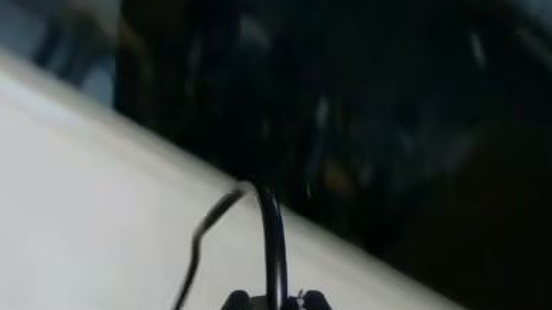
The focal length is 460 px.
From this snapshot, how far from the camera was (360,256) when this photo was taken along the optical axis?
28.73 inches

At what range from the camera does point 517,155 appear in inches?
32.07

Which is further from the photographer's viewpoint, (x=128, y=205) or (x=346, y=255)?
(x=346, y=255)

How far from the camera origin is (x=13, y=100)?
0.539 m

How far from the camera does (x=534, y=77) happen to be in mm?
768

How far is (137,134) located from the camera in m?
0.584

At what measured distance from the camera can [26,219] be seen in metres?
0.592

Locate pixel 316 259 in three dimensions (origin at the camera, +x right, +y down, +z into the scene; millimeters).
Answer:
(59, 153, 676)

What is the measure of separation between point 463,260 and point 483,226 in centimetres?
7.5

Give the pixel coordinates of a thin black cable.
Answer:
(273, 239)

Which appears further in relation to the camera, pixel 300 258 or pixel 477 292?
pixel 477 292

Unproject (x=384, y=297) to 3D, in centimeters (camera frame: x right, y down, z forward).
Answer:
(17.0, 22.3, 71.9)

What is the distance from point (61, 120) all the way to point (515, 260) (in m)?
0.826

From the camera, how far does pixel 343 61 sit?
733 mm

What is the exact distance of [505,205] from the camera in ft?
2.772

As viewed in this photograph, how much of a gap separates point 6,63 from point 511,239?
869 mm

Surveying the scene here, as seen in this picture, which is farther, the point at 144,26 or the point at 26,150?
the point at 144,26

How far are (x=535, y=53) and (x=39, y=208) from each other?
785 millimetres
